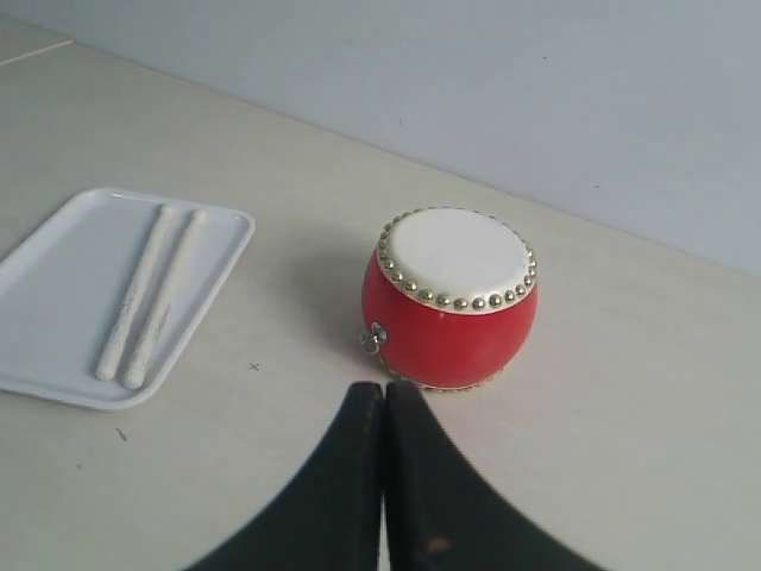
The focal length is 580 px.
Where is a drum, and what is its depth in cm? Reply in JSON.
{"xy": [448, 320], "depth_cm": 40.5}
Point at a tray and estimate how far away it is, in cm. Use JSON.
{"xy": [60, 275], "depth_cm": 52.9}
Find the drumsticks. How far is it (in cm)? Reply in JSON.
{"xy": [162, 297], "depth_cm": 51.1}
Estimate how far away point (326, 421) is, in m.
0.436
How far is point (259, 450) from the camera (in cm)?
41.4
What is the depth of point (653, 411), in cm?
46.6
